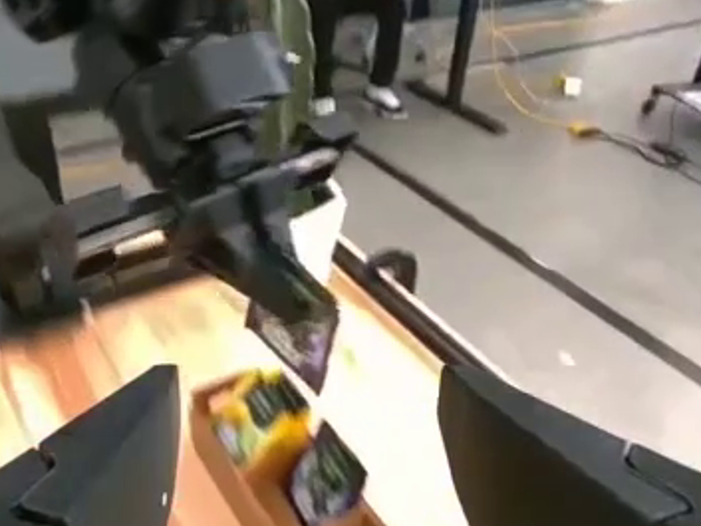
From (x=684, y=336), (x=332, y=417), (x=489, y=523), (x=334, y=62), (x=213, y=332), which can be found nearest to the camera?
(x=489, y=523)

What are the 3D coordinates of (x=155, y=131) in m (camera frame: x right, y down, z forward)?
(-0.102, -0.069, 0.329)

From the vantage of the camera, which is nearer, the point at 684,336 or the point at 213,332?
the point at 213,332

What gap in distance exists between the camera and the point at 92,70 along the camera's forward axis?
357 millimetres

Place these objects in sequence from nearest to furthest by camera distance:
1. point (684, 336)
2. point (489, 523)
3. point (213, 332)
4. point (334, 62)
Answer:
point (489, 523)
point (213, 332)
point (684, 336)
point (334, 62)

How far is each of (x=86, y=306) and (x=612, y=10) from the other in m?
5.261

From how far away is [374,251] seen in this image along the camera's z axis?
2.478 meters

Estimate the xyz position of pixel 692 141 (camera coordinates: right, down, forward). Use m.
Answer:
(1.671, -0.598, 3.479)

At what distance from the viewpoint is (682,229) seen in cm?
276.1

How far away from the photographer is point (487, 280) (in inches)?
93.48

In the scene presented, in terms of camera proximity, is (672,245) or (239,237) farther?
(672,245)

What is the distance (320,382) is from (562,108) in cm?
366.6

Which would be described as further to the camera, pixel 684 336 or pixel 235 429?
pixel 684 336

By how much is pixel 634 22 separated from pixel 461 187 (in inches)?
114.08

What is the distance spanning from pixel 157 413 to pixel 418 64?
428.1cm

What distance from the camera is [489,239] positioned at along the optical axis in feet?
8.551

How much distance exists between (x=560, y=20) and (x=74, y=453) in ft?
17.721

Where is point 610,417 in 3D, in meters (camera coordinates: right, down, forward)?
(0.700, 0.426, 1.868)

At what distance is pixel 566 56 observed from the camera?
14.498ft

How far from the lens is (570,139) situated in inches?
134.58

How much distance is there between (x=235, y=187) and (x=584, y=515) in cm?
28.1

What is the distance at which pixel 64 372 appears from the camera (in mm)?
636

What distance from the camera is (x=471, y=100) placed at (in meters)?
3.783
